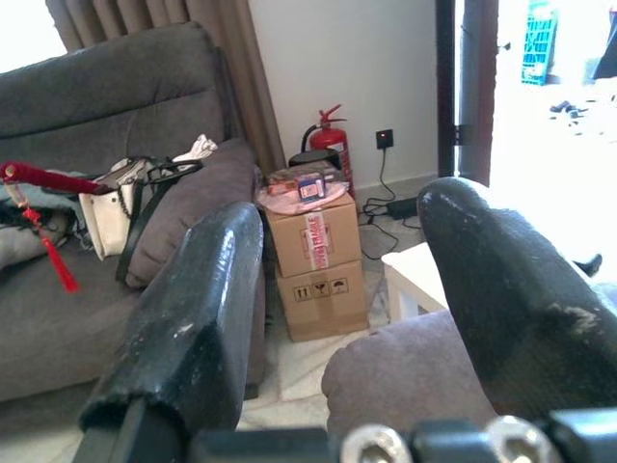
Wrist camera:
Prompt: How far back from the lens is pixel (403, 383)? Tell me briefly.
Response: The depth is 0.325 m.

Prompt: Is pixel (480, 192) set back farther from the camera than pixel (279, 258)?
Response: No

Prompt: What distance separates pixel (282, 367) from the camera? Tell me briefly.
Response: Roughly 1.064 m from the viewpoint.

Prompt: If I'm looking through this camera, how far away is pixel (23, 377)? Tell me briefly.
Response: I'd estimate 0.821 m.

Prompt: Camera-wise, pixel (247, 55) or pixel (516, 278), which is closer? Tell me briefly.
Response: Closer: pixel (516, 278)

